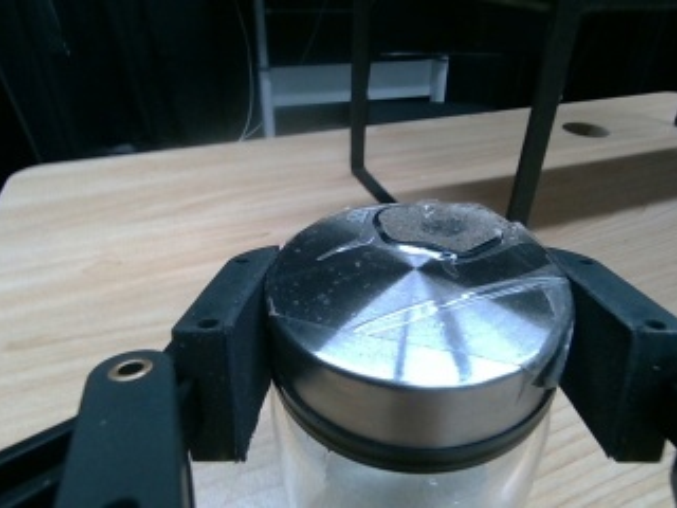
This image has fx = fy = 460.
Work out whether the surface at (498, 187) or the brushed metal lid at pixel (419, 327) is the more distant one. surface at (498, 187)
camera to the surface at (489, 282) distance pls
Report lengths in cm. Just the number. 7.7
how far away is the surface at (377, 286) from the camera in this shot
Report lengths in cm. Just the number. 7.8
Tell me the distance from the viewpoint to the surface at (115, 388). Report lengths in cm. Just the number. 6.4
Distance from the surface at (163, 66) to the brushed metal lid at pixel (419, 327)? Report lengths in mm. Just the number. 1791
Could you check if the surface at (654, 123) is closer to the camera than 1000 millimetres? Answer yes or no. yes
